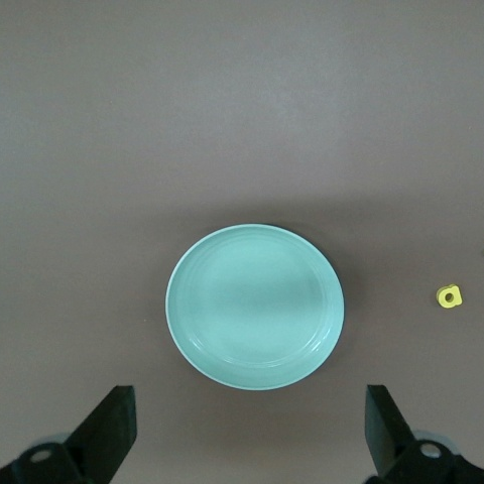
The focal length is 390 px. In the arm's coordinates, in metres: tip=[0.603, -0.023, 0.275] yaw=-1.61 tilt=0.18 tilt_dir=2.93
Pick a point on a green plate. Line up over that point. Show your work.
Green plate: at (253, 306)
Going straight down, the gripper lands at: (274, 237)
Offset right in the image: about -0.027 m
Offset up in the image: about -0.083 m
Image right, in the arm's axes = (cos(yaw), sin(yaw)) = (cos(-1.61), sin(-1.61)) = (-0.039, -0.999)
Image up, in the arm's axes = (-sin(yaw), cos(yaw)) = (0.999, -0.039)
Move = offset right * image right + offset up * image up = -0.027 * (-0.039, -0.999) + (-0.083) * (0.999, -0.039) = (-0.082, 0.030) m
Goal = tip + move = (0.603, -0.023) + (-0.082, 0.030) = (0.521, 0.007) m
Length of the move = sqrt((-0.082)^2 + 0.030^2) = 0.087 m
Lined up already (within 0.02 m)? 0.087 >= 0.02, so no
